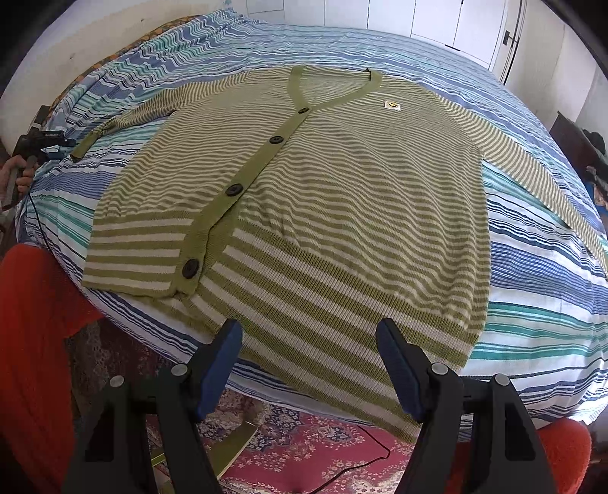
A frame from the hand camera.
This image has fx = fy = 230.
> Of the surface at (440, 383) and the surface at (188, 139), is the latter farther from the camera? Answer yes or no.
yes
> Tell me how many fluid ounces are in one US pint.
16 fluid ounces
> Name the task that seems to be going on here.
Folding or laying out a cardigan
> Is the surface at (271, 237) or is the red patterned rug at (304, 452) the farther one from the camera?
the red patterned rug at (304, 452)
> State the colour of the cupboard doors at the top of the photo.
White
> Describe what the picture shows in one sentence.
A green and beige striped cardigan with dark buttons lies spread on a bed with a blue, white and teal striped sheet, with black gripper jaws in the foreground and a hand holding another black device at the left.
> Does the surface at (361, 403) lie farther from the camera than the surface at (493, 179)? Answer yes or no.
no
